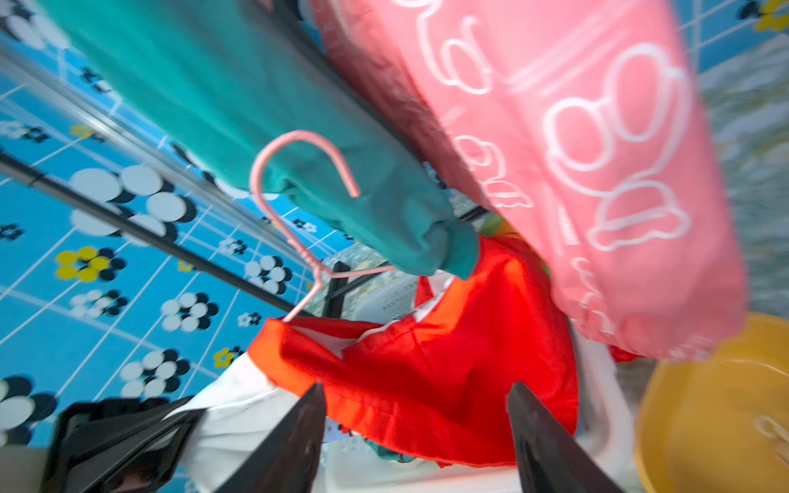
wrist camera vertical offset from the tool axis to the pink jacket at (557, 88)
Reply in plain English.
Aligning the fingers with the pink jacket at (557, 88), as seen in the wrist camera, takes a vertical move of 9 cm up.

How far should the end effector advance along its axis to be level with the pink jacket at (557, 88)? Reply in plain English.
Only counting the approach direction, the pink jacket at (557, 88) is forward of the fingertip plane by 4 cm.

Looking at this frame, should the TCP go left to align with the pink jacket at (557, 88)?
no

